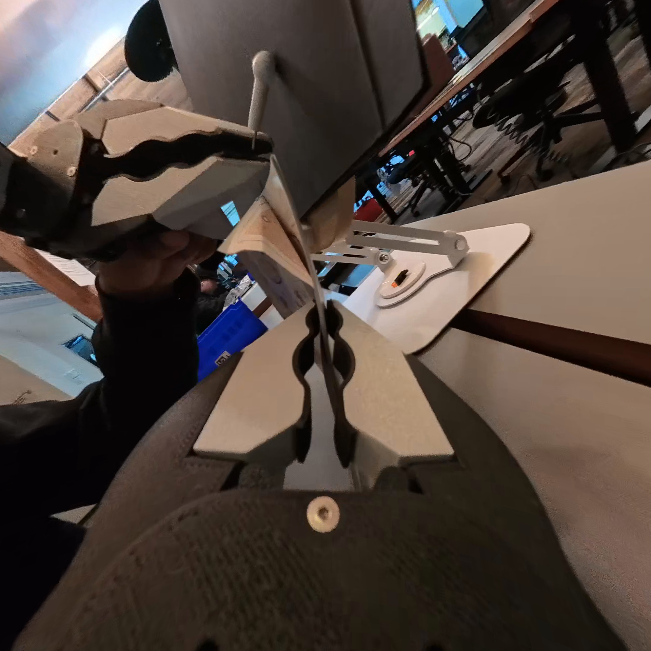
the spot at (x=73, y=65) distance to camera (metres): 1.88
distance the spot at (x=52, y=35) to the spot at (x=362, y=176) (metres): 2.27
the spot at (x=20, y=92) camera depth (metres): 1.76
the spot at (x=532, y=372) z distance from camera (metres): 0.15
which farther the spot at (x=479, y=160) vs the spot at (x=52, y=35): spot at (x=479, y=160)
